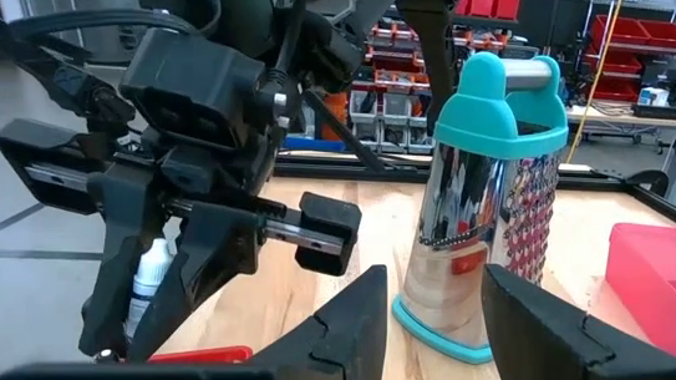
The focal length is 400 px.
<question>am i left of the bottle @ x=156, y=259</question>
<answer>no</answer>
<question>Question for the scene: gripper goes 2 inches ahead in its facing direction — is the bottle @ x=156, y=259 still beyond it?</question>
<answer>yes</answer>
